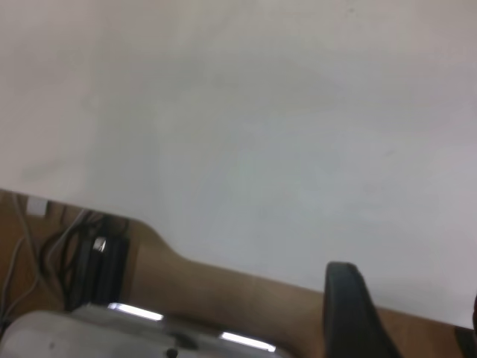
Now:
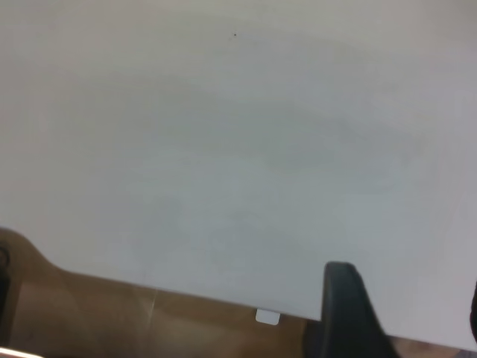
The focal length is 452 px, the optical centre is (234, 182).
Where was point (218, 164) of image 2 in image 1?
[333, 154]
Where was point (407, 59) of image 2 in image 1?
out of view
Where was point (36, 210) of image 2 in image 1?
[159, 203]
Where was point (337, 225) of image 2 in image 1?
[469, 219]
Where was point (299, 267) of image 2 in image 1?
[424, 264]
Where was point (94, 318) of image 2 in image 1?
[205, 279]
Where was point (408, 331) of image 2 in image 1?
out of view
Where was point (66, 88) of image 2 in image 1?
[180, 82]
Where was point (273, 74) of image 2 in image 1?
[393, 51]
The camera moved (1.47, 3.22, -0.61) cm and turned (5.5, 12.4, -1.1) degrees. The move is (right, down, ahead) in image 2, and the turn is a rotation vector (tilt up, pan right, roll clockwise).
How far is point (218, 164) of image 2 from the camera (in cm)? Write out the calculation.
In image 1: (333, 154)
Lens distortion: small
With the camera's turn undone = (333, 154) rotated by (-5.5, -12.4, 1.1) degrees = (234, 199)
Shift in y = 199 - 164 = 35 px
Pixels from centre = 199 - 182 = 17 px
Depth = (focal length · move down - pixels from centre · move ahead) / shift = (452 · 3.22 - 17 · (-0.61)) / 35 = (1455.44 - (-10.37)) / 35 = 1465.81 / 35 = 41.9 cm
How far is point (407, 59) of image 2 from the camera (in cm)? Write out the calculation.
In image 1: out of view, so can't triangulate
Estimated depth ≈ 47.2 cm
